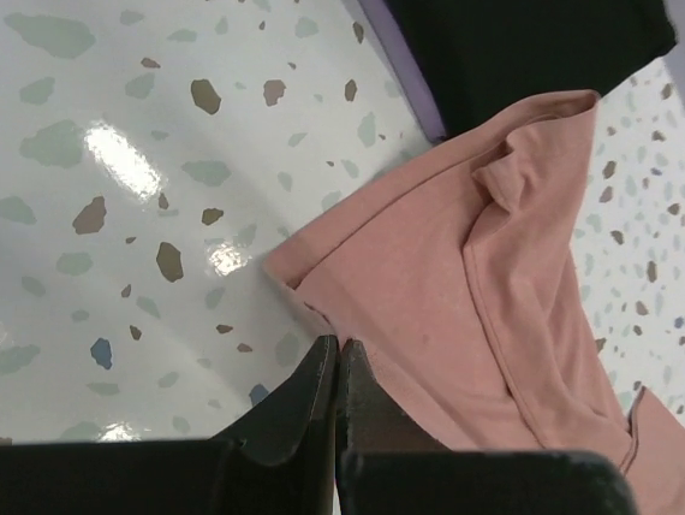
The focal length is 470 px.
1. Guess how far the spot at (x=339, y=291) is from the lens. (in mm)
286 millimetres
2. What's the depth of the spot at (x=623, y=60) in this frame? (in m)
0.339 metres
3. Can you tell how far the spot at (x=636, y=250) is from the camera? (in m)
0.419 metres
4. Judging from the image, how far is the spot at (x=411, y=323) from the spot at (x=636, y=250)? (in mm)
256 millimetres
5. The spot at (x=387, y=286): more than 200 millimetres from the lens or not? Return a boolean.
True
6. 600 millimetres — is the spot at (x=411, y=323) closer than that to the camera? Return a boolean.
True
